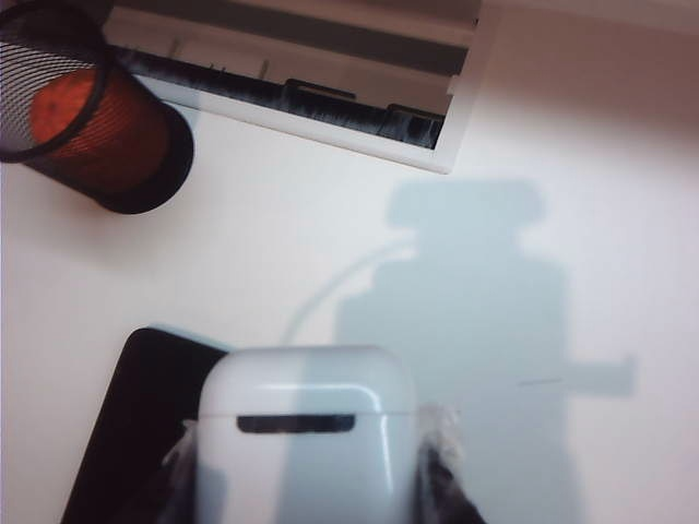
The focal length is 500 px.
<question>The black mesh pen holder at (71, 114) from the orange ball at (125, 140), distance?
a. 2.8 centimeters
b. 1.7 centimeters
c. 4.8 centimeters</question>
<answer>a.</answer>
